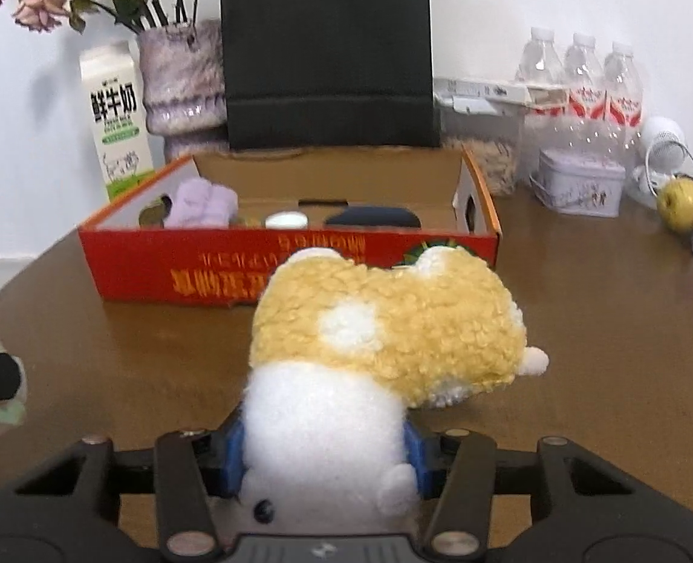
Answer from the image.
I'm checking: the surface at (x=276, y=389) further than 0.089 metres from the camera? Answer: Yes
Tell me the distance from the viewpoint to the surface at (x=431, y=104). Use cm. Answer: 48.1 centimetres, roughly.
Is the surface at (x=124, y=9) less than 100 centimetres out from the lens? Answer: Yes
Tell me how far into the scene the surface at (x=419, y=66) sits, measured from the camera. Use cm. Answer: Its depth is about 46.1 centimetres.
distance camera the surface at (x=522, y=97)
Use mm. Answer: 437 millimetres from the camera.
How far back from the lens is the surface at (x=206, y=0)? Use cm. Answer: Close to 54.6 centimetres.
